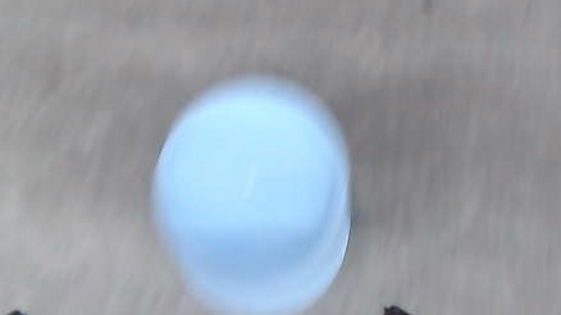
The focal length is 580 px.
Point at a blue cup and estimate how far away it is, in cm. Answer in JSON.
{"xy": [252, 182], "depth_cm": 16.5}
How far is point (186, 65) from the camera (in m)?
0.29
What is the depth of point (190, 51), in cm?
29.1
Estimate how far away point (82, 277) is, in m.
0.28
